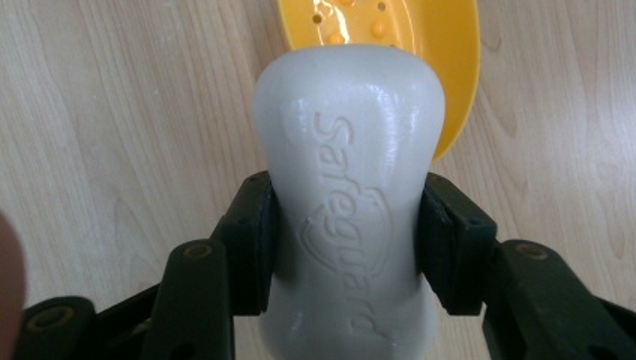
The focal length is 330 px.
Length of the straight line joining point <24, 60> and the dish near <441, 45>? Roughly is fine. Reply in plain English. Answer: In the real scene, point <24, 60> and the dish near <441, 45> are separated by 200 millimeters, point to point.
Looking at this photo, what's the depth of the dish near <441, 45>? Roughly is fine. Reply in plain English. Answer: From the lens, the dish near <441, 45> is about 152 millimeters away.
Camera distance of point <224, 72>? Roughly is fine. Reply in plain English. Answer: The depth of point <224, 72> is 169 millimeters.
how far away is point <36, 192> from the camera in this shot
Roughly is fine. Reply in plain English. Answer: The distance from the camera to point <36, 192> comes out to 162 millimeters.
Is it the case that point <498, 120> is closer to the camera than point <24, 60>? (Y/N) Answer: N
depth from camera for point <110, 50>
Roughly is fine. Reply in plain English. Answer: The camera sees point <110, 50> at a depth of 161 millimeters.
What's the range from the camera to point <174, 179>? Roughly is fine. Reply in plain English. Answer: Point <174, 179> appears at a camera distance of 169 millimeters.
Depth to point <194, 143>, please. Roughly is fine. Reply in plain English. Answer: The distance from the camera to point <194, 143> comes out to 169 millimeters.
